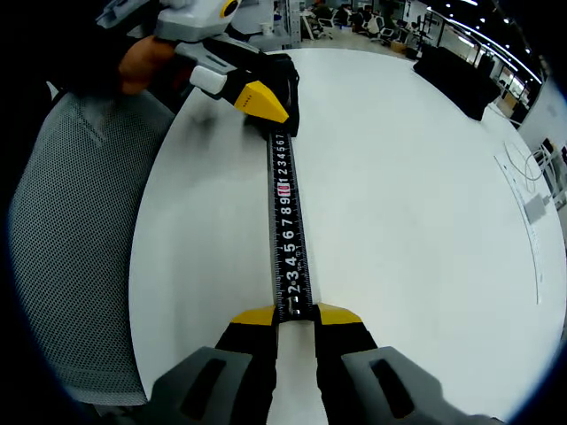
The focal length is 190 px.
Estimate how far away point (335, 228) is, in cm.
14.8
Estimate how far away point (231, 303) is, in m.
0.128
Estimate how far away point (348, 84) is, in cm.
25.0
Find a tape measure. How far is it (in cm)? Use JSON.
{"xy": [294, 300], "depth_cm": 11.5}
